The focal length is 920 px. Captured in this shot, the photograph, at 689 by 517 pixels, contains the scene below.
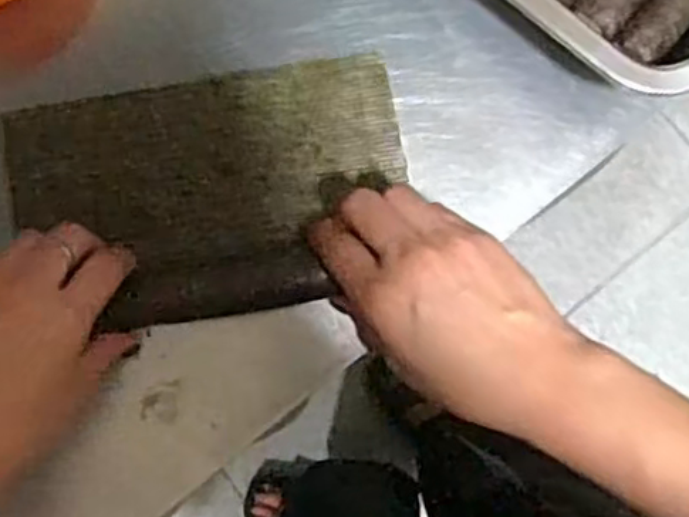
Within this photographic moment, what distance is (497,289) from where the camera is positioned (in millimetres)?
395

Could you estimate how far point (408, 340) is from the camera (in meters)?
0.387

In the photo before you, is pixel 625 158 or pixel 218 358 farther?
pixel 625 158

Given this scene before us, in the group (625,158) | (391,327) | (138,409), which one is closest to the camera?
(391,327)

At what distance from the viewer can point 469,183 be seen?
0.480 metres

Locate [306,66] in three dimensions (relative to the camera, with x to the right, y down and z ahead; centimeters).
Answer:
(-2.0, -10.0, 47.3)

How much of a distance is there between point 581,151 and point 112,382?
0.877 feet

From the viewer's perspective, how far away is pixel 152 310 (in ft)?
1.522

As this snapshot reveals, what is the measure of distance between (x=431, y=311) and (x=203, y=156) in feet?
0.514

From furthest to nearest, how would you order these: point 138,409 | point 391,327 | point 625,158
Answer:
point 625,158, point 138,409, point 391,327

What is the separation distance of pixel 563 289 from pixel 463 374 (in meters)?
0.975

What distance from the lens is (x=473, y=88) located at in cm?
48.4

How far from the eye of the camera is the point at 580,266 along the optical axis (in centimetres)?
133.1

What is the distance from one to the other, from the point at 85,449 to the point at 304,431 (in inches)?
33.58

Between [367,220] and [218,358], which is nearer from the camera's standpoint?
[367,220]

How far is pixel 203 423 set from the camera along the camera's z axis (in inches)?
18.21

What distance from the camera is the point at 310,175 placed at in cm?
47.2

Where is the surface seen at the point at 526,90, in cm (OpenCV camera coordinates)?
(9.4, -8.8, 48.3)

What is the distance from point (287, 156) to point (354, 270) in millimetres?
98

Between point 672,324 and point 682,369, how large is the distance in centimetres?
6.5

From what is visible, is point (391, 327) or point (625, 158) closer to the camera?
point (391, 327)

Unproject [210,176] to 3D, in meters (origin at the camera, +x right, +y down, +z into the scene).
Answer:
(-0.070, -0.042, 0.471)

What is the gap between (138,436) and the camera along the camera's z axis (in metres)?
0.455
